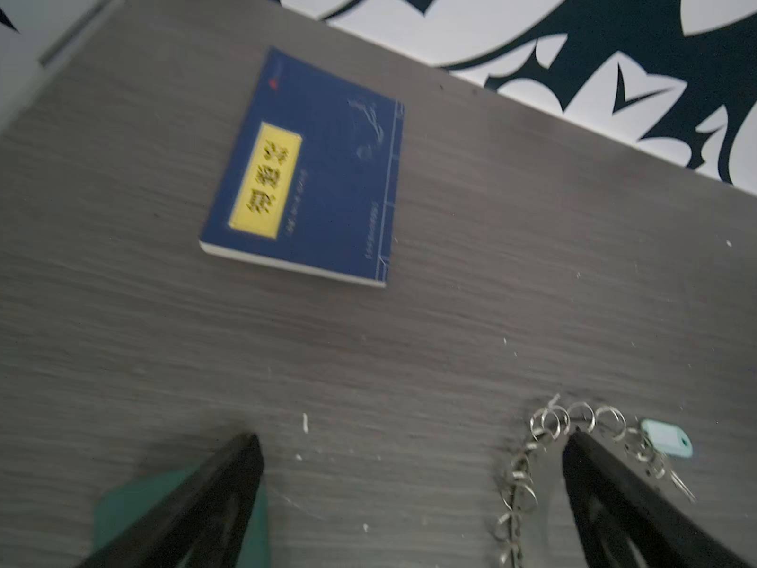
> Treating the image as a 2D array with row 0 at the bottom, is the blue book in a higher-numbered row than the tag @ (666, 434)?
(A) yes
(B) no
(A)
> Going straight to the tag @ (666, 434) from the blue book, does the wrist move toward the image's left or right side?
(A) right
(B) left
(A)
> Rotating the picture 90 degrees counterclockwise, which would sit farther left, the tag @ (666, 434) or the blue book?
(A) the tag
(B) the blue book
(B)
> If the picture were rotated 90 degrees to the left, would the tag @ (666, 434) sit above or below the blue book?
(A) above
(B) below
(A)
